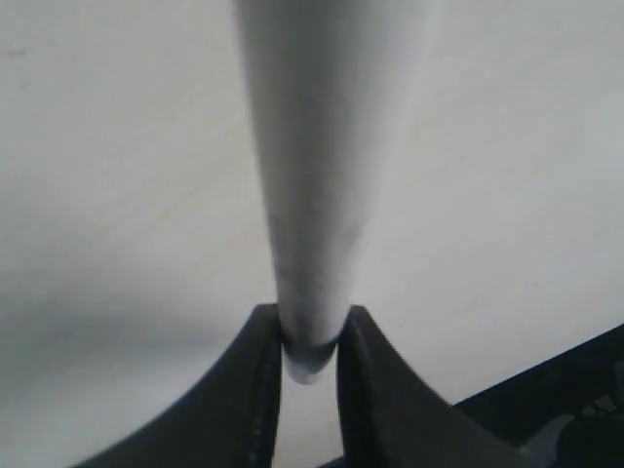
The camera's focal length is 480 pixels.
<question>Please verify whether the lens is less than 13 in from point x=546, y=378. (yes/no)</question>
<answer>yes</answer>
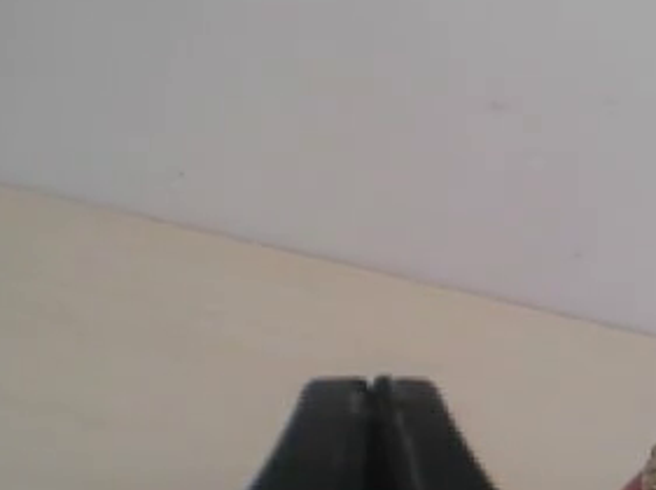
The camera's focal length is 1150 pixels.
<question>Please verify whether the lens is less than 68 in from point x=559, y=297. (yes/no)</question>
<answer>yes</answer>
